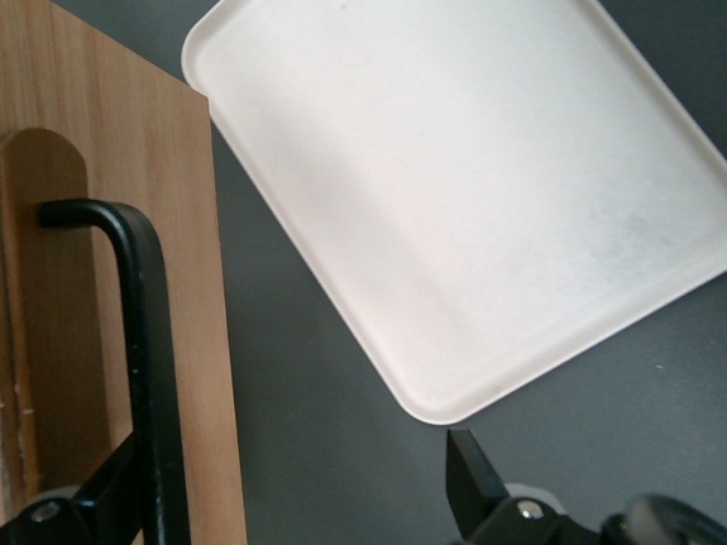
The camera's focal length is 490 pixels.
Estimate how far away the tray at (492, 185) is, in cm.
34.6
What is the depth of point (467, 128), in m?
0.358
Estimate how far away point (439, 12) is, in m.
0.359
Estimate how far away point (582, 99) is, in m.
0.336
